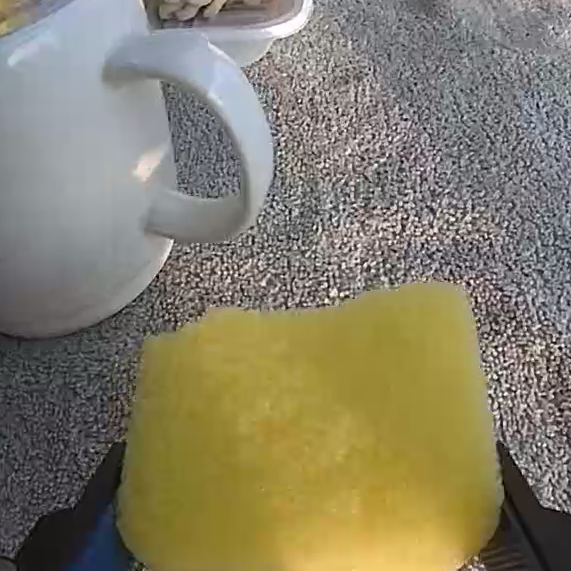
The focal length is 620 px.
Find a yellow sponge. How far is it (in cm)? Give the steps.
Location: (295, 449)
Edge pixels: (123, 471), (490, 423)
Size in pixels = sqrt((490 - 123)^2 + (471 - 423)^2) = 370 px
True size: about 6.4 cm
Distance from the camera = focal length * true size / size in pixels = 620 * 6.4 / 370 = 10.7 cm
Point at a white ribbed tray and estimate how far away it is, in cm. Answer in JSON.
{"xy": [245, 34], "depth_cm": 22.9}
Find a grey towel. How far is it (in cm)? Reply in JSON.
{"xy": [467, 128], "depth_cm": 23.9}
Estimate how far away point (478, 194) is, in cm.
21.3
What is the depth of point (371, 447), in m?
0.10
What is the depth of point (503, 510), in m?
0.09
